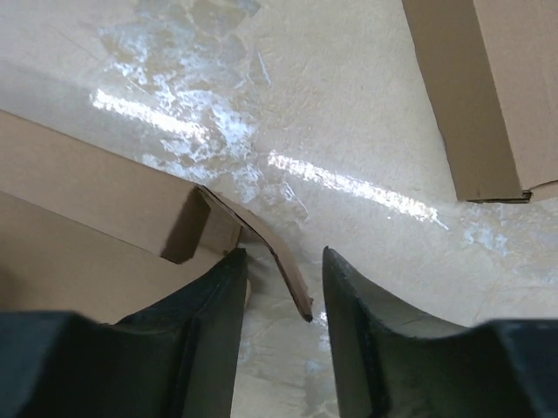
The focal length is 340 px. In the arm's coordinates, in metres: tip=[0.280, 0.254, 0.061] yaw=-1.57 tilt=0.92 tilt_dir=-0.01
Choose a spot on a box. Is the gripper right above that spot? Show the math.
Box: at (486, 52)
Spot straight below the gripper: (282, 249)
Gap right in the picture ≈ 0.089 m
Gap up in the picture ≈ 0.089 m
Picture right, in the arm's axes = (cos(yaw), sin(yaw)) = (cos(-1.57), sin(-1.57)) = (0.001, -1.000)
Picture up, in the arm's axes = (-sin(yaw), cos(yaw)) = (1.000, 0.001)
Move = gap right × picture right + gap up × picture up = 0.089 × (0.001, -1.000) + 0.089 × (1.000, 0.001) = (0.089, -0.089) m
Target = tip + move = (0.280, 0.254) + (0.089, -0.089) = (0.369, 0.165) m
Length of the move = √(0.089² + (-0.089)²) = 0.126 m
Lined up (within 0.02 m)? 0.126 ≥ 0.02, so no
